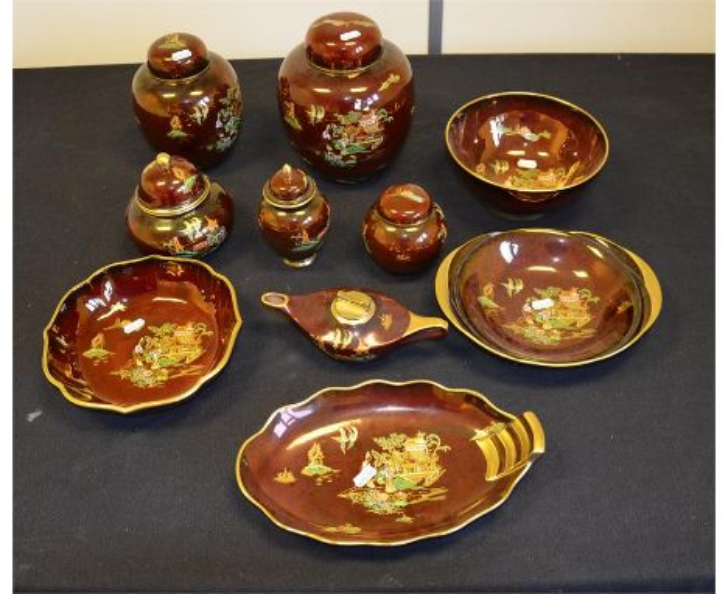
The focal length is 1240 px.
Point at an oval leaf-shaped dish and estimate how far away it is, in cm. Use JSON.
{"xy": [385, 461], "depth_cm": 110.4}
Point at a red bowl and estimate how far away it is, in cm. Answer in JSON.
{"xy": [140, 333], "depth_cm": 121.2}
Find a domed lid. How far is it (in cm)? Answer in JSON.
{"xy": [343, 41], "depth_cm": 123.3}
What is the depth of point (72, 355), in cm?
118.4
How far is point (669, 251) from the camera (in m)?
1.28
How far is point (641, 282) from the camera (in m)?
1.20
